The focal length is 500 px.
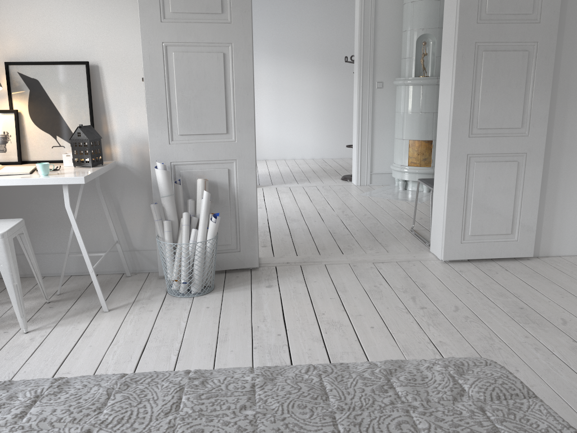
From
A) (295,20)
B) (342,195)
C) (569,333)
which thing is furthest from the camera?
(295,20)

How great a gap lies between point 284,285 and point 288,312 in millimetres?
404

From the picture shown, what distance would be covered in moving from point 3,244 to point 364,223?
303 centimetres

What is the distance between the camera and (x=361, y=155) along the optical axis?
21.2 feet

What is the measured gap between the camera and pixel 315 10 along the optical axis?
28.3ft

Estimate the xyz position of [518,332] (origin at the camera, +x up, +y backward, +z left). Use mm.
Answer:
(-595, -2516, -1156)

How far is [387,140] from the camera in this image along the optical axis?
644cm

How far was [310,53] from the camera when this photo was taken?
878cm

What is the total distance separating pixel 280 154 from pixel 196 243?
6253 mm

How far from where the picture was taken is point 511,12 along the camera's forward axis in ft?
10.4

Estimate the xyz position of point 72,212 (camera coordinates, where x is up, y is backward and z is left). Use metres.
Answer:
(0.01, -2.67, 1.16)

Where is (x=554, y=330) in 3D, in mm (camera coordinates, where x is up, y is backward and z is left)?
(-588, -2535, -1351)

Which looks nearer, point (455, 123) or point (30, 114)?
point (30, 114)

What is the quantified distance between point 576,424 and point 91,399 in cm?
171

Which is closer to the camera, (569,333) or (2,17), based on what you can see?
(569,333)

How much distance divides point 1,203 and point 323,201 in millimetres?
3259

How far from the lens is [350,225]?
457 centimetres

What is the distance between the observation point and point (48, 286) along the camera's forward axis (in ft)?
10.5

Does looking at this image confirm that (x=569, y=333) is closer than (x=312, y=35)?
Yes

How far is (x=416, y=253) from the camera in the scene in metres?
3.77

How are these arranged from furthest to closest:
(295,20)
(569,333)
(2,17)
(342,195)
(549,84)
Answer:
(295,20) > (342,195) > (549,84) > (2,17) > (569,333)

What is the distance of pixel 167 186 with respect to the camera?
3052 mm

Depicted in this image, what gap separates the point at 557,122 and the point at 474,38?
2.80ft
